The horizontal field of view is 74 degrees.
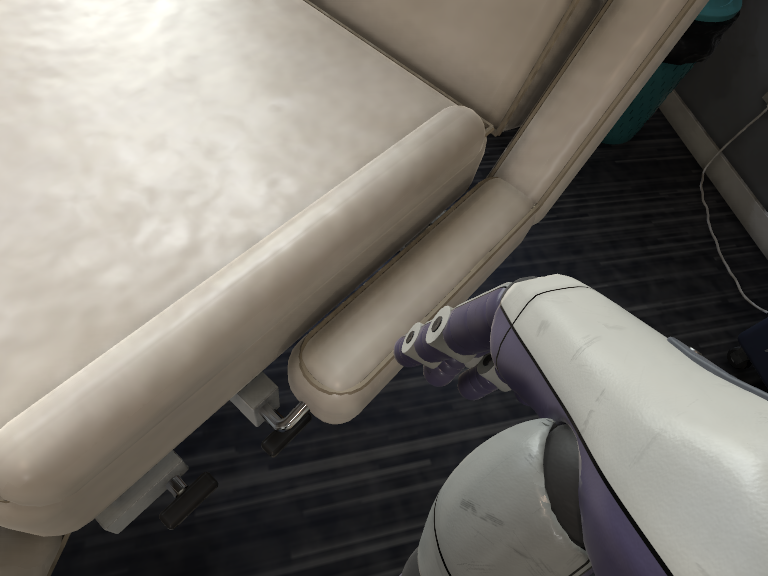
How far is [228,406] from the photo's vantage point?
3.086 ft

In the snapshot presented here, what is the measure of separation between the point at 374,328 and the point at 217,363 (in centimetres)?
13.1

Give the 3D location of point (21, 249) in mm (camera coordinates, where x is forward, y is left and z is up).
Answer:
(358, 257, 27)

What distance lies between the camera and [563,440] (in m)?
0.093

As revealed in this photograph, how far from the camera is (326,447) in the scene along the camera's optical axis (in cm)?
92.8

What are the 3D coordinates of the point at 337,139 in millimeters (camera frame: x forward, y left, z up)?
(460, 42, 135)

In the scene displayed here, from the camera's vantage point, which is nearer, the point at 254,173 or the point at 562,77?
the point at 254,173

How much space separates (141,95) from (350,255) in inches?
9.60

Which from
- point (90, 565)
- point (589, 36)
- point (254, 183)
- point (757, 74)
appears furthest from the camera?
point (757, 74)

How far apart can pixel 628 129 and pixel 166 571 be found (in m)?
1.523

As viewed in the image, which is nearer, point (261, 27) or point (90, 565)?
point (261, 27)

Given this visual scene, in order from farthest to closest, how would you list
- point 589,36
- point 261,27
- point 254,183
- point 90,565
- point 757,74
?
1. point 757,74
2. point 90,565
3. point 261,27
4. point 589,36
5. point 254,183

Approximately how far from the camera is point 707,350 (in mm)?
1163

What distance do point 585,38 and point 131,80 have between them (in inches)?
16.70

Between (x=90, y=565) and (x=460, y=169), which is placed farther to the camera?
(x=90, y=565)

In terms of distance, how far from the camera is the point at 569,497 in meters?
0.087

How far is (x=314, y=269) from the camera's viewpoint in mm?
380

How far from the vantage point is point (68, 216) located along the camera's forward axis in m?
0.377

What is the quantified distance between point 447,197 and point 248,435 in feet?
2.046

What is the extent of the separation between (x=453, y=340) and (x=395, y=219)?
27.5cm

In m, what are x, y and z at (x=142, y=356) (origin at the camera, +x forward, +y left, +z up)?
(0.315, 0.150, -0.043)

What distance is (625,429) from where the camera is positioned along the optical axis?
0.080 m

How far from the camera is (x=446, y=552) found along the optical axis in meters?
0.101
